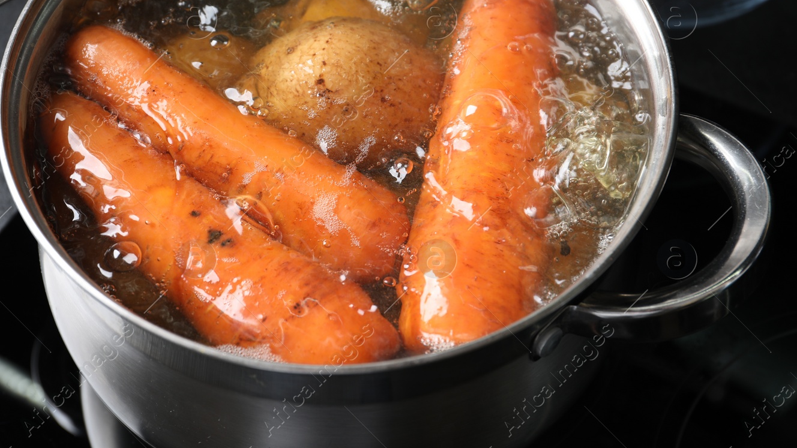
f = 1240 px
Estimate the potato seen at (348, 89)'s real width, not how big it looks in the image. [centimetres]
That'd be about 6.5 centimeters.
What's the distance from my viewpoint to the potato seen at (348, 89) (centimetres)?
The potato seen at (348, 89) sits about 42.9 centimeters away.
